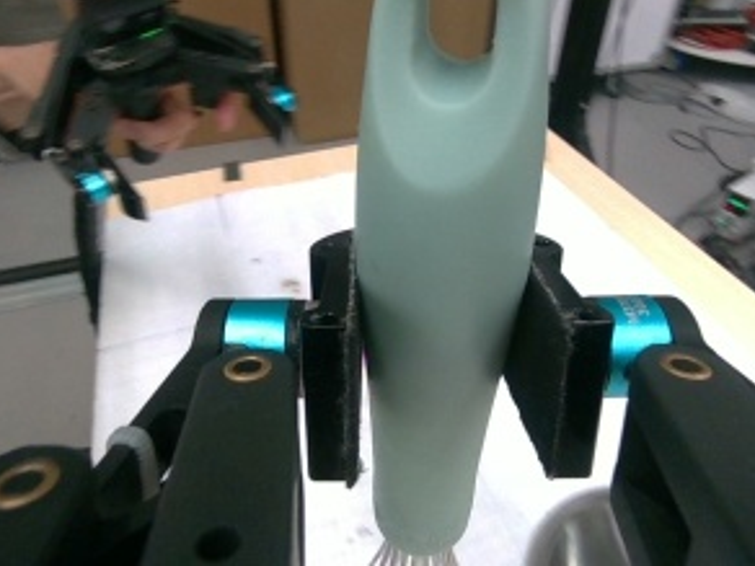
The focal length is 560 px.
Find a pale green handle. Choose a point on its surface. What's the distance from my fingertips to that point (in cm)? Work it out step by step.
Where the fingertips would meet: at (416, 288), depth ≈ 11.2 cm
Pale green handle: at (453, 115), depth ≈ 6.9 cm
Ahead = object depth - fingertip depth = 6.9 - 11.2 = -4.3 cm
Right of the fingertips ≈ 0.1 cm
Down from the fingertips ≈ -2.4 cm
Total distance = sqrt(ahead^2 + right^2 + down^2) = sqrt((-4.3)^2 + 0.1^2 + (-2.4)^2) = 4.9 cm
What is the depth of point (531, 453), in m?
0.387
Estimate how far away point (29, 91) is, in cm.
34.7
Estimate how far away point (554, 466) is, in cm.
8.3
